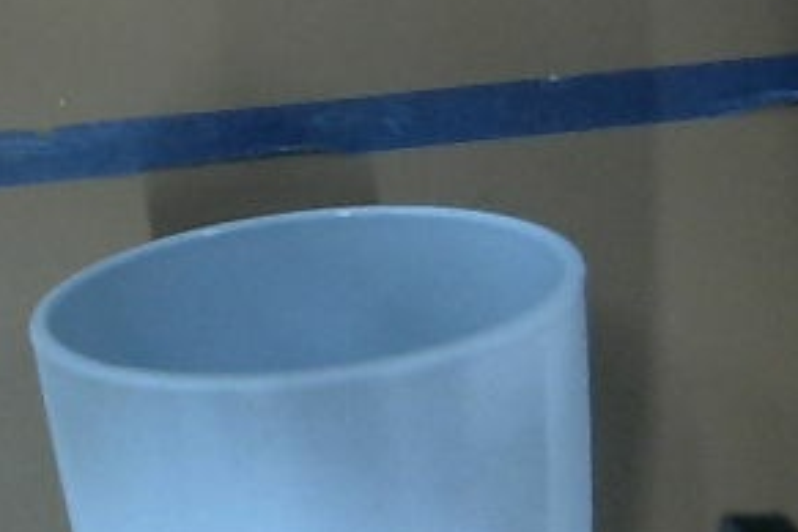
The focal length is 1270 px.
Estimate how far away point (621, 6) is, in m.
0.225
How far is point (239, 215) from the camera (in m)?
0.225
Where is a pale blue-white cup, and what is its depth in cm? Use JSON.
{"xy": [319, 429], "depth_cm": 14.9}
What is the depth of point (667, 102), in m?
0.226
